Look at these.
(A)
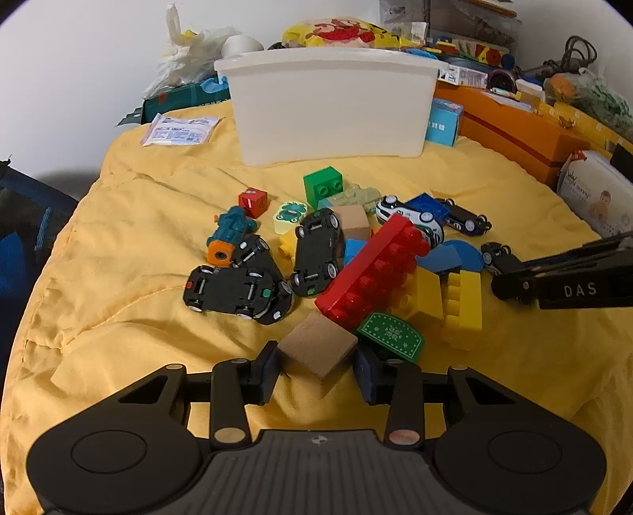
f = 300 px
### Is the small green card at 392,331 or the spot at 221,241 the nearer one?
the small green card at 392,331

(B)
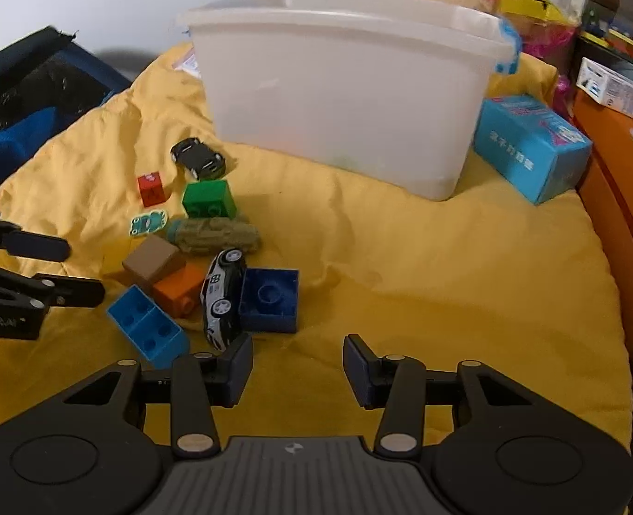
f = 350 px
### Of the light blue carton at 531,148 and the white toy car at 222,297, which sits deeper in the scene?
the light blue carton

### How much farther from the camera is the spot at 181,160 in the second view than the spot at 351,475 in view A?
23.7cm

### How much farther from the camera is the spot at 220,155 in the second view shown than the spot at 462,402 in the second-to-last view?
21.2cm

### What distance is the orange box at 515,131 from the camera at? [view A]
33.5cm

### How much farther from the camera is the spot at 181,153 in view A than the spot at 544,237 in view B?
12.2cm

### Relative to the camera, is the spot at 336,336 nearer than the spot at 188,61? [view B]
yes

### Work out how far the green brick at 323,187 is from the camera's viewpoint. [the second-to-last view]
25.2cm

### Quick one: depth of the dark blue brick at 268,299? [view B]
18.4cm

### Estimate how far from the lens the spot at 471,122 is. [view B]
20.8cm

